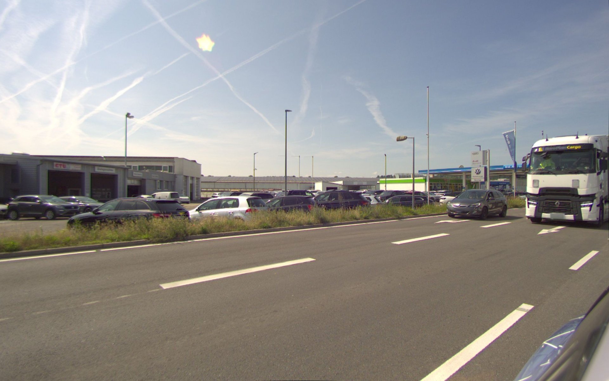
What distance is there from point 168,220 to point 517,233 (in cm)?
1094

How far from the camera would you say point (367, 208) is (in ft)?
47.3

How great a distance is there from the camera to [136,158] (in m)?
54.7

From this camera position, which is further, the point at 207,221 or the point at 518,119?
the point at 518,119

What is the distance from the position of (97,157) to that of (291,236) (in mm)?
57390

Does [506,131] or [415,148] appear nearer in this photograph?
[415,148]

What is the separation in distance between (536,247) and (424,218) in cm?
703

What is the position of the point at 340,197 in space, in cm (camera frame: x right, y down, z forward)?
(172, 46, 1362)

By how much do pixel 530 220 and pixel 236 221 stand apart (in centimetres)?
1394

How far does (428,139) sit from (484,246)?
44.5 feet

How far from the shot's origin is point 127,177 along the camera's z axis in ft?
118

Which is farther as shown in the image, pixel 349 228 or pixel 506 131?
pixel 506 131

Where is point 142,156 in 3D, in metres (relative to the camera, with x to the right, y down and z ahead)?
(-27.37, -5.09, 54.43)

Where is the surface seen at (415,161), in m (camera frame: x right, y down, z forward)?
(6.25, -1.33, 17.13)

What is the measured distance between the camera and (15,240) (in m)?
6.42

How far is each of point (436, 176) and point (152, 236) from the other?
6717cm

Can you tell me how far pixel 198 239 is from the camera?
27.5 ft

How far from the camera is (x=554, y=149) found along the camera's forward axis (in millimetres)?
13784

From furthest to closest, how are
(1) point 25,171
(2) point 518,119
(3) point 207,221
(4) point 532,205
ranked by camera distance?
(2) point 518,119 > (1) point 25,171 > (4) point 532,205 > (3) point 207,221

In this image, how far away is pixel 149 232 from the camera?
8026 mm

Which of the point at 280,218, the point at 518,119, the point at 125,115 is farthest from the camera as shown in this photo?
the point at 125,115

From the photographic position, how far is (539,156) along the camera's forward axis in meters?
14.9

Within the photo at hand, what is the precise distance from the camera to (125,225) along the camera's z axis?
26.7ft
